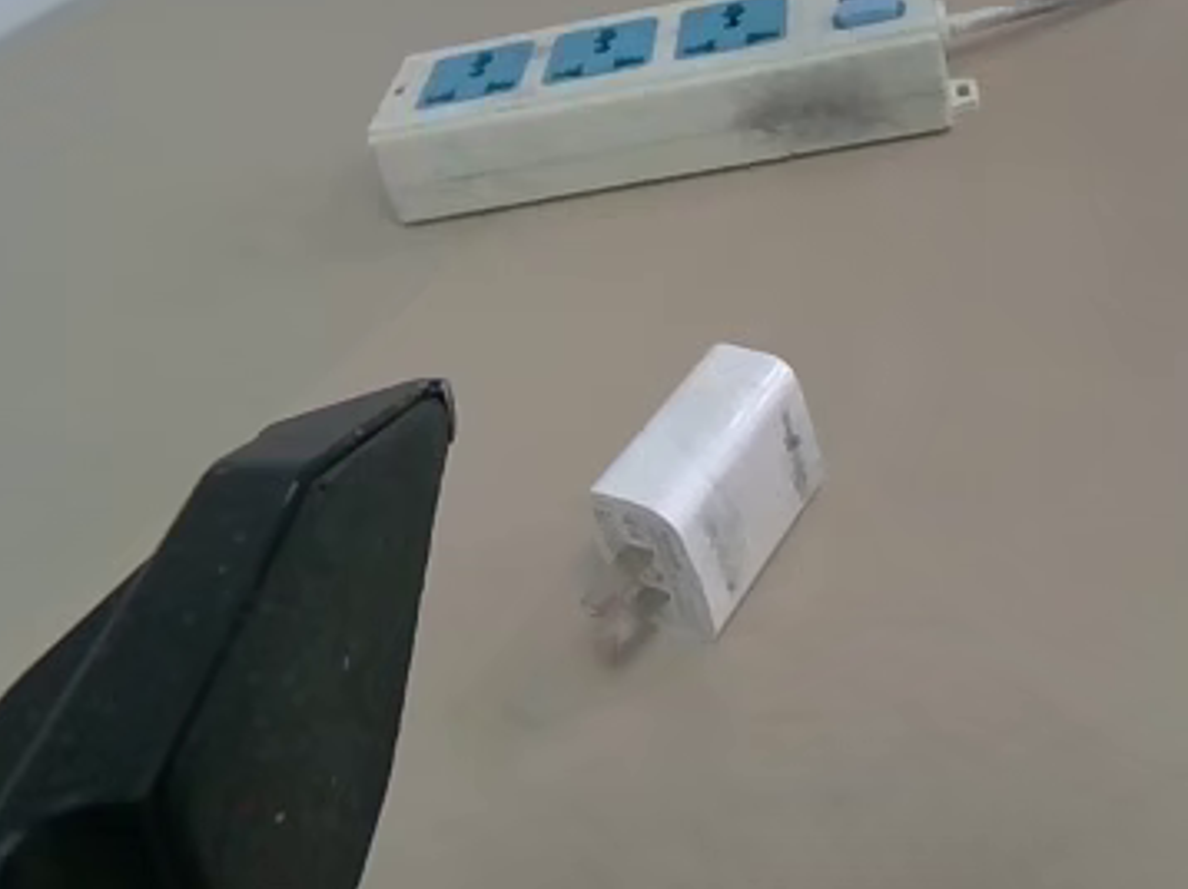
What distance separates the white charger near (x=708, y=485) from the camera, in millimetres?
Around 238 millimetres
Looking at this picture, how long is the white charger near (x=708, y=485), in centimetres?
Around 6.5 centimetres
